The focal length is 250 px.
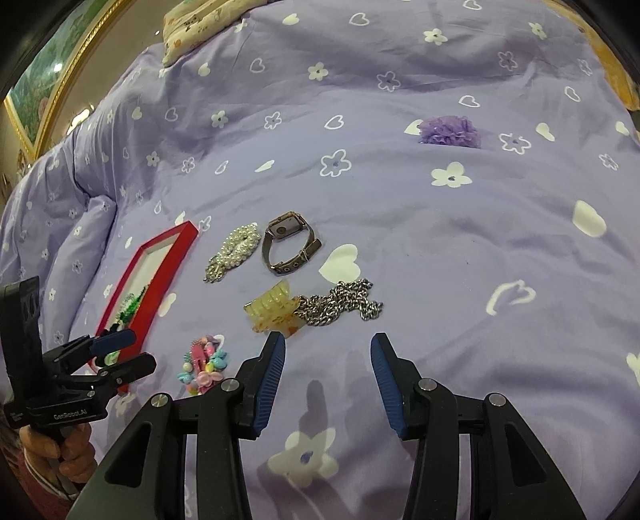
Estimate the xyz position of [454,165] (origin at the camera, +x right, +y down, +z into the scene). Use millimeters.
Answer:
(134, -114, 214)

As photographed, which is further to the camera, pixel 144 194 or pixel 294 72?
pixel 144 194

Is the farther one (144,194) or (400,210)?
(144,194)

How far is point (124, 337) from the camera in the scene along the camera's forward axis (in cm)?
19.2

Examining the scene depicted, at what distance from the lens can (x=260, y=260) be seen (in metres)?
0.252

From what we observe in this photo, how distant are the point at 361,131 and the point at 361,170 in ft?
0.395

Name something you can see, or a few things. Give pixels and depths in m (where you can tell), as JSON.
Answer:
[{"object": "purple pompom scrunchie", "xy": [449, 130], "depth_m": 0.221}, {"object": "silver chain", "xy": [340, 303]}, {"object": "red-rimmed white tray", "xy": [161, 275], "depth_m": 0.301}, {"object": "wristwatch", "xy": [289, 246], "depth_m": 0.246}, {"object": "patterned pillow", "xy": [196, 24]}]

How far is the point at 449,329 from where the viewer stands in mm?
137

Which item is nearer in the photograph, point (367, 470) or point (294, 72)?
point (367, 470)

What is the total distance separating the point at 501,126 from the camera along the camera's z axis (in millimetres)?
234

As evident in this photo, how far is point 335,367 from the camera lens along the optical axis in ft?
0.502

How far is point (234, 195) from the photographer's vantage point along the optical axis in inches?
14.51

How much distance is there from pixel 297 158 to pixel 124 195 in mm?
694

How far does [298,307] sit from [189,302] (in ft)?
0.540

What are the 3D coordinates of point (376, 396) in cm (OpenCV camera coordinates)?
(2.9, 6.8, 12.5)

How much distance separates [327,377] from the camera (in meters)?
0.150

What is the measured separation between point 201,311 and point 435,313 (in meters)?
0.230

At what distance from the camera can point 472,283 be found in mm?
148
